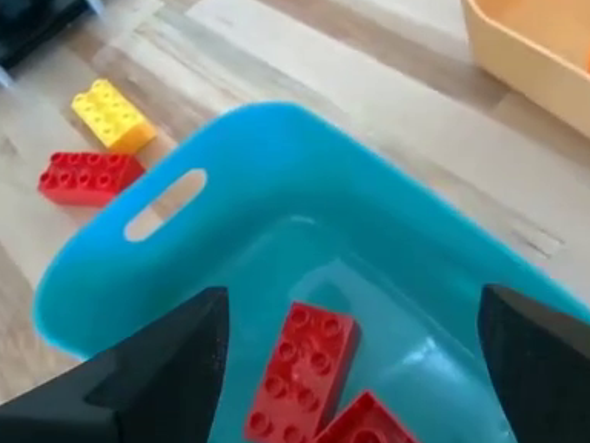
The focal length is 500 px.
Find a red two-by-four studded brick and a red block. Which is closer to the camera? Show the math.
Red two-by-four studded brick: at (85, 176), depth ~ 32.1 cm
Red block: at (297, 396), depth ~ 21.4 cm
Compare the depths: 21.4 < 32.1
Closer: red block
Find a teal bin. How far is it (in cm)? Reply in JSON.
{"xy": [311, 226], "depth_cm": 27.4}
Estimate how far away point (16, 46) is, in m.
0.425
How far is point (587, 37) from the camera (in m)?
0.298
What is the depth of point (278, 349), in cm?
22.5
